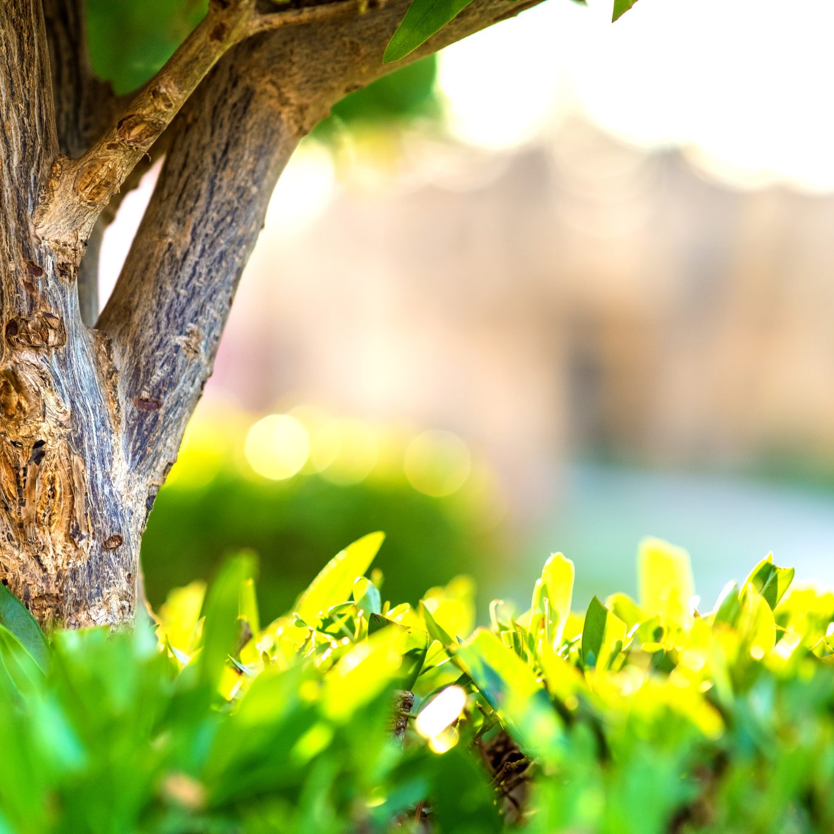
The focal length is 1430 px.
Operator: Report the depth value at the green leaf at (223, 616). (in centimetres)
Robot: 55.3 cm
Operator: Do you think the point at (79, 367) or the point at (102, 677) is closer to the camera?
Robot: the point at (102, 677)
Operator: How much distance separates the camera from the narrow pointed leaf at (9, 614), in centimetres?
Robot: 65.4 cm
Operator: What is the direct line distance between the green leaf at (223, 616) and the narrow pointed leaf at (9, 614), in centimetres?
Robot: 14.2 cm
